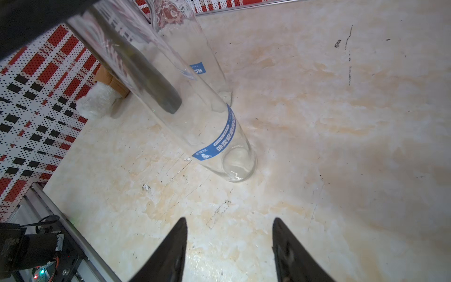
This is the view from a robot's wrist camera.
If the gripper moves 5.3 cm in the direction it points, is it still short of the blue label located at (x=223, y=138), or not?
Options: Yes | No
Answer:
Yes
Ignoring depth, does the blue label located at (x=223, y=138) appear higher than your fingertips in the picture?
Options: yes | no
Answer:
yes
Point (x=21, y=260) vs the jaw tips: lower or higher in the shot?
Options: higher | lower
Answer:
lower
